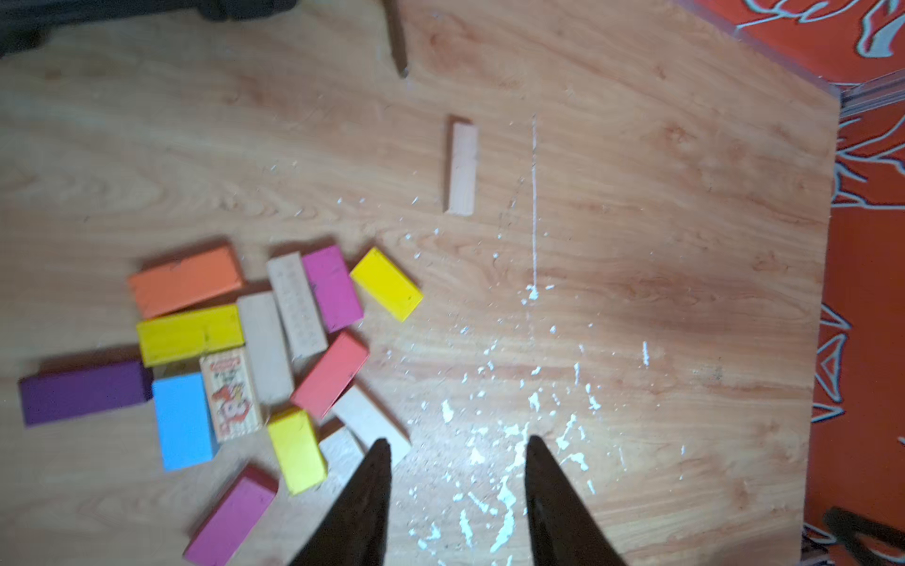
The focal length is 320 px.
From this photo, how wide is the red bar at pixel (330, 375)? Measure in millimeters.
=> Approx. 31 mm.
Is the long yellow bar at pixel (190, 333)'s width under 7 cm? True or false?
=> True.
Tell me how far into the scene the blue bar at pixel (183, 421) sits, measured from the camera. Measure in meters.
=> Approx. 0.222 m.
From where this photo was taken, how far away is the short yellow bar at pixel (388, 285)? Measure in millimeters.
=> Approx. 269 mm.
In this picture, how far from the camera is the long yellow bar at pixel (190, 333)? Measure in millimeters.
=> Approx. 224 mm.
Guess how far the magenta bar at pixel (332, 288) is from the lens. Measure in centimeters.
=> Approx. 25.4 cm.
